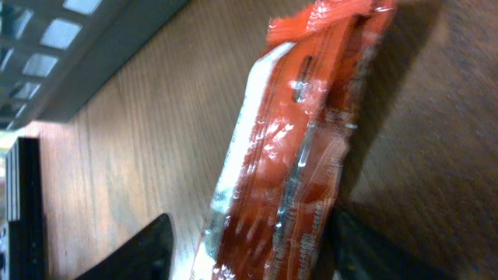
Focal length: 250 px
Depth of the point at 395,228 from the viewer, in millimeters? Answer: 83
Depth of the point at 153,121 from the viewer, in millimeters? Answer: 167
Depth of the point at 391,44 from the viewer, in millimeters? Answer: 87
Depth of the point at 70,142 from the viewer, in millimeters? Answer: 247
